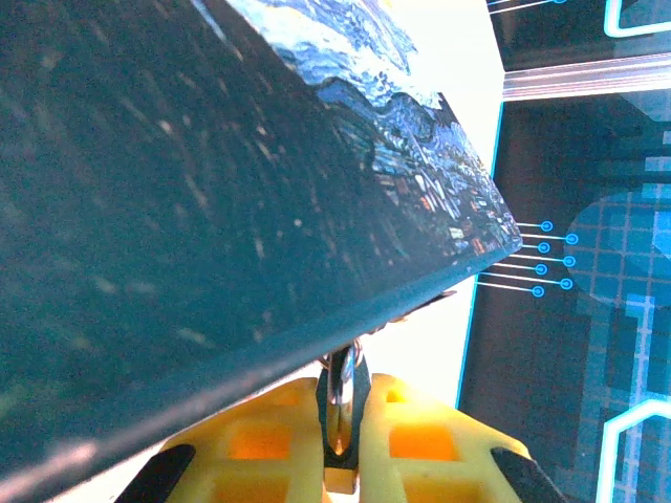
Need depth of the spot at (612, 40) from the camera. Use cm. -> 61 cm
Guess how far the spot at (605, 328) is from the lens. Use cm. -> 61 cm
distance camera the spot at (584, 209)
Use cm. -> 65 cm
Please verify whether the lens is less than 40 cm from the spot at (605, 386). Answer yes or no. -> no
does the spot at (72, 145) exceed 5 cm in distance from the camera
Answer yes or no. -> no
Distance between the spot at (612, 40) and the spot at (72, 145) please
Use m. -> 0.78 m
